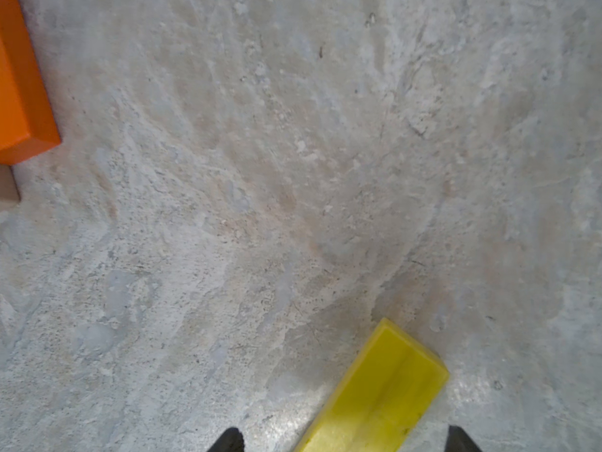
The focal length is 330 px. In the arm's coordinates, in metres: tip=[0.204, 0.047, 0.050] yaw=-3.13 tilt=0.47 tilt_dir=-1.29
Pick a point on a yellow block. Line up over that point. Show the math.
Yellow block: pixel (397, 376)
Going straight down, the gripper lands at: (351, 397)
Error right in the picture: about 0.017 m
Error up in the picture: about 0.009 m
Picture right, in the arm's axes = (cos(yaw), sin(yaw)) = (cos(-3.13), sin(-3.13)) = (-1.000, -0.012)
Picture up, in the arm's axes = (-sin(yaw), cos(yaw)) = (0.012, -1.000)
Move = error right * picture right + error up * picture up = 0.017 * (-1.000, -0.012) + 0.009 * (0.012, -1.000) = (-0.017, -0.009) m
Goal = tip + move = (0.204, 0.047) + (-0.017, -0.009) = (0.187, 0.038) m
Distance to move = sqrt((-0.017)^2 + (-0.009)^2) = 0.019 m
Lined up to begin with (within 0.02 m)? 0.019 < 0.02, so yes
